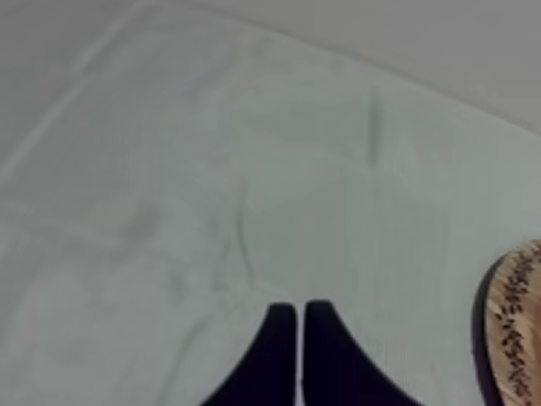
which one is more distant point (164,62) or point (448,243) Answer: Point (164,62).
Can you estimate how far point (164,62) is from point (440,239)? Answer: 32.7 centimetres.
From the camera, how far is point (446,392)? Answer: 33.6 centimetres.
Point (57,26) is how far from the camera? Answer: 56.6 centimetres.
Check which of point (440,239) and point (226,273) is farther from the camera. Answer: Point (440,239).
